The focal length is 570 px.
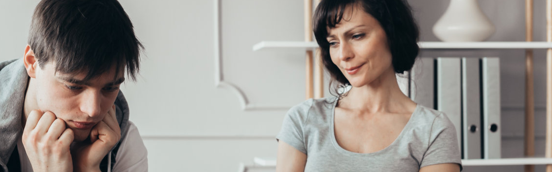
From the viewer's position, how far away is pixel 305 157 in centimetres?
139

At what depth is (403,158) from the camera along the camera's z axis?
1291mm

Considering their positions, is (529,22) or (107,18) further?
(529,22)

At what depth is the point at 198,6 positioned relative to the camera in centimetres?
219

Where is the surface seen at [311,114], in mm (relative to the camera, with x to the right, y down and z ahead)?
(88, 71, 1416)

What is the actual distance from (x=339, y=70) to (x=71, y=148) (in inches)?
27.1

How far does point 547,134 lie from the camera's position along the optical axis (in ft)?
6.80

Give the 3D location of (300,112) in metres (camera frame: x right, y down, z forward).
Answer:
(0.06, 0.07, 1.43)

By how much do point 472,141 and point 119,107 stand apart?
121 cm

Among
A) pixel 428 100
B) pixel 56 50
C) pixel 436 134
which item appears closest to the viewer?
pixel 56 50

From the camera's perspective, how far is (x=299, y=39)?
2.21 meters

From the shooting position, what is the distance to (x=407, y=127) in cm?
134

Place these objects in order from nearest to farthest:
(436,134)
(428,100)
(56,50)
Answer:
(56,50)
(436,134)
(428,100)

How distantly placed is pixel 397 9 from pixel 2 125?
35.8 inches

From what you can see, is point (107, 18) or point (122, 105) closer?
point (107, 18)

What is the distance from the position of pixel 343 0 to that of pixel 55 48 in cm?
67

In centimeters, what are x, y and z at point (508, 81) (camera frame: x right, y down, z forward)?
(93, -2, 226)

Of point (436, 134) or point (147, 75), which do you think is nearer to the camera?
point (436, 134)

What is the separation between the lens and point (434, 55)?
7.12 ft

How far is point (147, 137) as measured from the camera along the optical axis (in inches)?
85.5

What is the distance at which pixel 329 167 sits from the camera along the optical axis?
4.35 feet

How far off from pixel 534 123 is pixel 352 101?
1.19 m

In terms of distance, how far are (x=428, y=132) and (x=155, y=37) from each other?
4.00 feet
